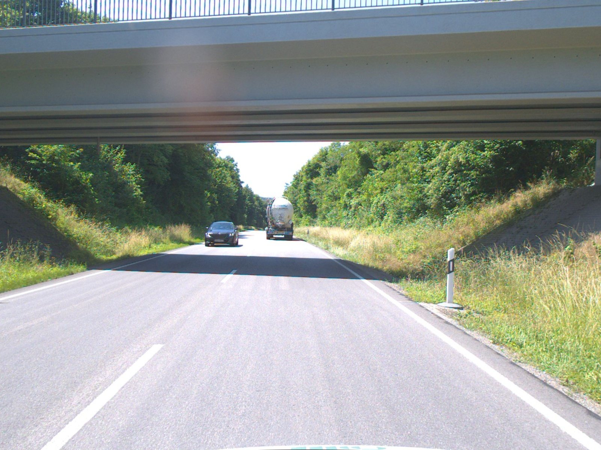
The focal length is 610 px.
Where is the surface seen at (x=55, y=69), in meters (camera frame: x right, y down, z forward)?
(-8.35, -5.07, 20.75)

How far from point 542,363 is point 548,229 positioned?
14646mm

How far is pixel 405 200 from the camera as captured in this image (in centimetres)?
4013

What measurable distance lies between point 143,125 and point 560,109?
14.5 m

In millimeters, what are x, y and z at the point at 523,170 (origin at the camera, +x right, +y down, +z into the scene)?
(11135, -2595, 30212)

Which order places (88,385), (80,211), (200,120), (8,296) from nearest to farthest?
(88,385) < (8,296) < (200,120) < (80,211)

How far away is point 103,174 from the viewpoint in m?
38.8

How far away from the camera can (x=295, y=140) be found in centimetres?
2564

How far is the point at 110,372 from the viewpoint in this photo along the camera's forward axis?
243 inches

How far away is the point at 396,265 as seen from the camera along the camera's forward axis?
26.6 m

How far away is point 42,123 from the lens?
2306 centimetres

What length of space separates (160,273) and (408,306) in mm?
8986

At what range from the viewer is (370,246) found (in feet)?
94.6

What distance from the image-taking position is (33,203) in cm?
3051

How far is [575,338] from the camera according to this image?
27.2 ft

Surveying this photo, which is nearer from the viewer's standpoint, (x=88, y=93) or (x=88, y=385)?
(x=88, y=385)

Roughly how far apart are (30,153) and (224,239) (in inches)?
486

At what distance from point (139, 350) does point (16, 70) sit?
17178 mm

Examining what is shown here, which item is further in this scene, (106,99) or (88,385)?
(106,99)

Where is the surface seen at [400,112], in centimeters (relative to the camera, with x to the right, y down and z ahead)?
(336, -360, 2020)

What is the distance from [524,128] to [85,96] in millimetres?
15338

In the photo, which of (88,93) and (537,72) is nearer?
(537,72)

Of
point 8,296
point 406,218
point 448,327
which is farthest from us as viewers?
point 406,218
